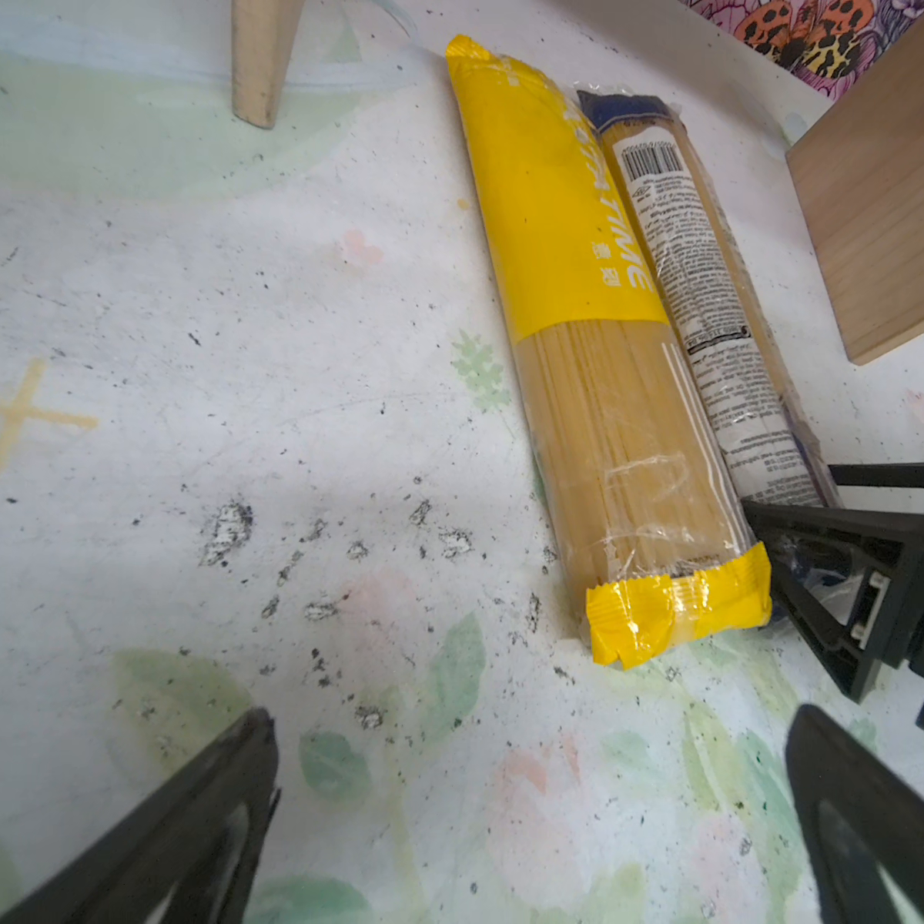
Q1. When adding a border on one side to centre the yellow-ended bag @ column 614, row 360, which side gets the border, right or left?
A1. right

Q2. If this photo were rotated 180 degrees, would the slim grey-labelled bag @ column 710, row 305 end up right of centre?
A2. no

